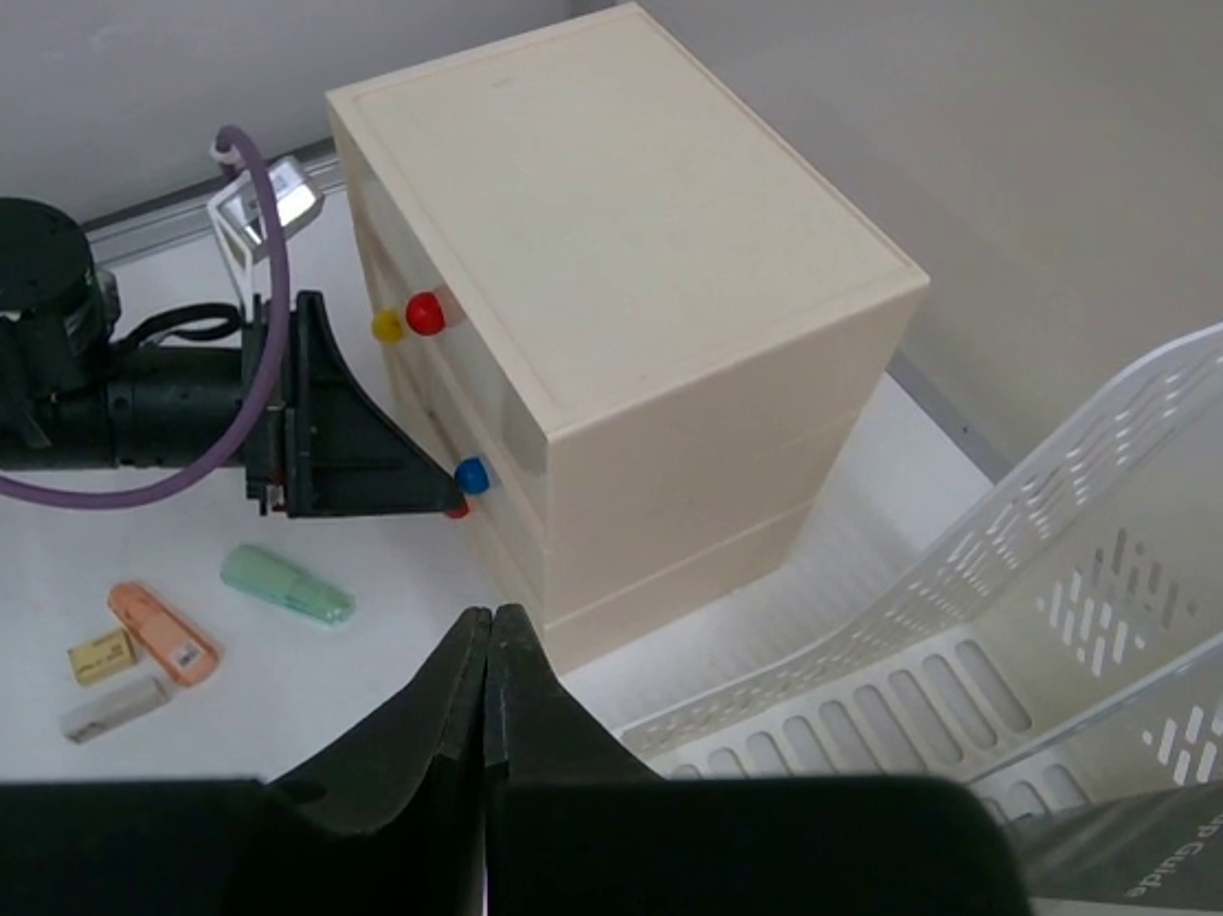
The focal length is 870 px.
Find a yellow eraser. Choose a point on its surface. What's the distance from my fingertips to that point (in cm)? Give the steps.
Where the fingertips would meet: at (496, 626), depth ≈ 14.9 cm
Yellow eraser: at (106, 655), depth ≈ 50.2 cm
Forward = object depth - fingertip depth = 50.2 - 14.9 = 35.3 cm
Right of the fingertips ≈ -23.9 cm
Down from the fingertips ≈ 6.3 cm
Straight-line distance = √(forward² + right² + down²) = √(35.3² + (-23.9)² + 6.3²) = 43.1 cm
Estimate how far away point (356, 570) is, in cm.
54.3
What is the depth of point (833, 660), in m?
0.456
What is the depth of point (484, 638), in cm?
12.8
